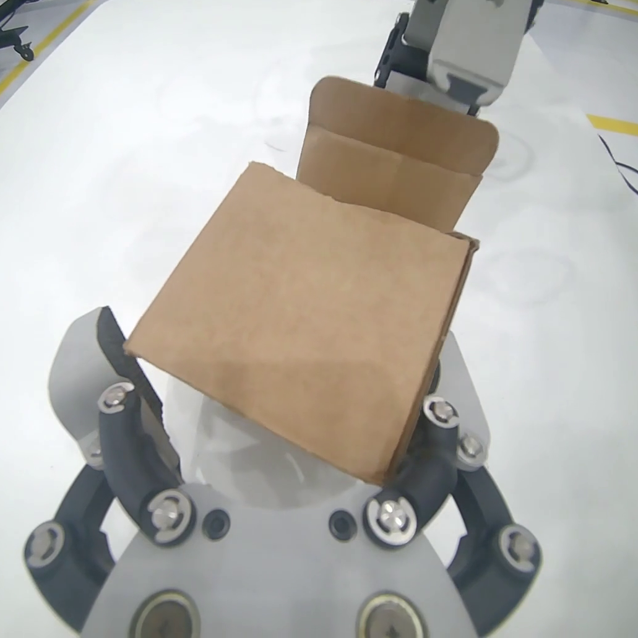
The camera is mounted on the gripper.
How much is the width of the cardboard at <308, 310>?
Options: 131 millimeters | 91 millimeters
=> 91 millimeters
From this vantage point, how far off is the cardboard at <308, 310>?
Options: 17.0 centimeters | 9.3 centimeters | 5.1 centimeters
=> 9.3 centimeters
